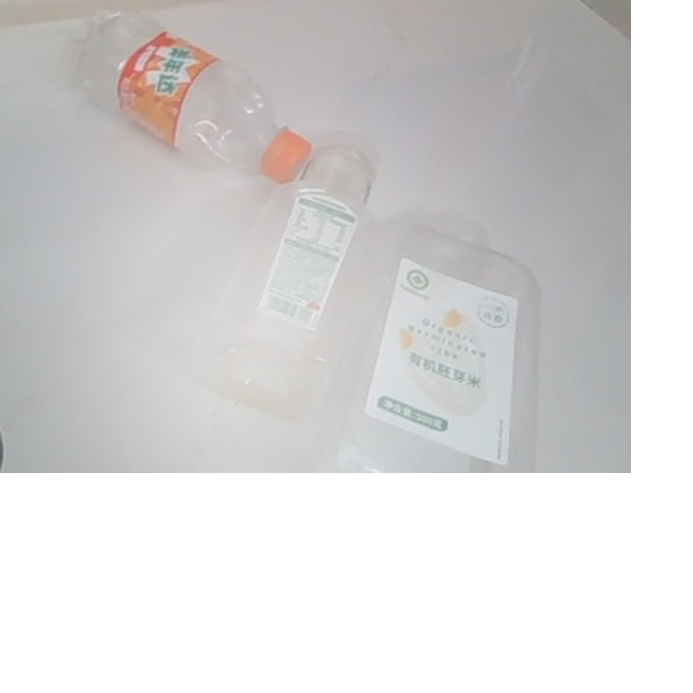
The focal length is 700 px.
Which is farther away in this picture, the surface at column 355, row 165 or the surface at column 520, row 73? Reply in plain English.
Of the surface at column 355, row 165 and the surface at column 520, row 73, the one farther from the camera is the surface at column 520, row 73.

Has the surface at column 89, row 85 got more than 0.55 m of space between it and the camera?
No

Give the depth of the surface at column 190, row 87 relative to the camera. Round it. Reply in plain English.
Looking through the camera, the surface at column 190, row 87 is about 0.38 m away.

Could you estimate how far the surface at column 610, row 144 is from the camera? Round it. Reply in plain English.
The distance between the lens and the surface at column 610, row 144 is 0.53 m.

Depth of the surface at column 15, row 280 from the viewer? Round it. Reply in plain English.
The depth of the surface at column 15, row 280 is 0.35 m.

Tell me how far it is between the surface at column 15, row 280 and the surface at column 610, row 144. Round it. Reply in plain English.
Going straight from the surface at column 15, row 280 to the surface at column 610, row 144 covers 0.43 m.

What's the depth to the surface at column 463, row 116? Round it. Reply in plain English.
Relative to the camera, the surface at column 463, row 116 sits at a depth of 0.51 m.

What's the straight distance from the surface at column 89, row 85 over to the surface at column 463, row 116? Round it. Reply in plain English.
Measured in 3D, the distance from the surface at column 89, row 85 to the surface at column 463, row 116 is 0.26 m.

